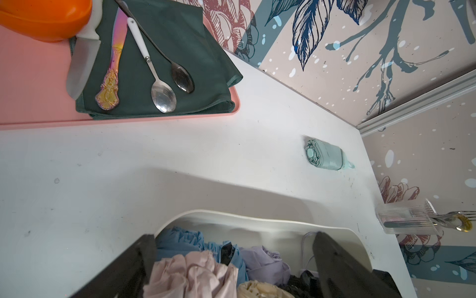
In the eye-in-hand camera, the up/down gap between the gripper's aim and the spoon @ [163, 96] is 3 cm up.
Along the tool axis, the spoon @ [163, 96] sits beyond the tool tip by 21 cm.
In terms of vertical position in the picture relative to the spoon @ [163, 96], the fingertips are further down.
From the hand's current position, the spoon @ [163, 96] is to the left.
